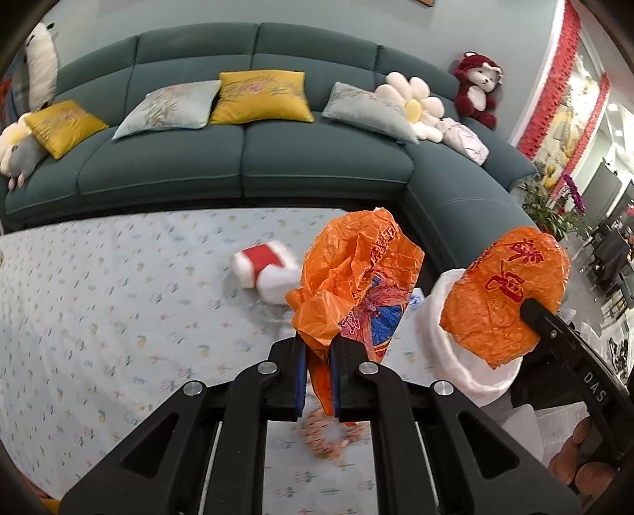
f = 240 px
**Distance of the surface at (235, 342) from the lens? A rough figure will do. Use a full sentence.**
The photo places the surface at (235, 342) at a depth of 300 millimetres.

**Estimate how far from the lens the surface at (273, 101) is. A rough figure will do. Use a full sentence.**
The depth of the surface at (273, 101) is 835 millimetres.

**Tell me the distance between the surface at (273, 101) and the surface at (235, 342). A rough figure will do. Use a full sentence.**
Going straight from the surface at (273, 101) to the surface at (235, 342) covers 921 millimetres.

